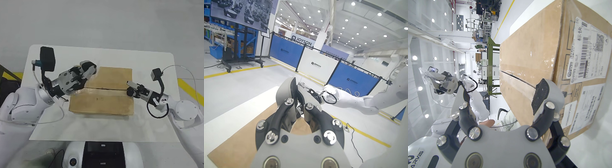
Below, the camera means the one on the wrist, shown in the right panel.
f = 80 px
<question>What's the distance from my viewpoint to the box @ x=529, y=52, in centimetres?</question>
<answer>about 13.8 centimetres</answer>
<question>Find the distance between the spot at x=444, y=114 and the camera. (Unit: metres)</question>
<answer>about 5.100 metres</answer>
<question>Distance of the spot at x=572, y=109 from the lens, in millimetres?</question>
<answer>about 115 millimetres</answer>
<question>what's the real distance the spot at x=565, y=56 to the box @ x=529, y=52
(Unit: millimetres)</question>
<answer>about 64 millimetres</answer>
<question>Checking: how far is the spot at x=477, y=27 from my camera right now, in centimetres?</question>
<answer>about 493.4 centimetres</answer>
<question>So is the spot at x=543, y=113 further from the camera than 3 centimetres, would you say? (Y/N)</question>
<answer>Y</answer>
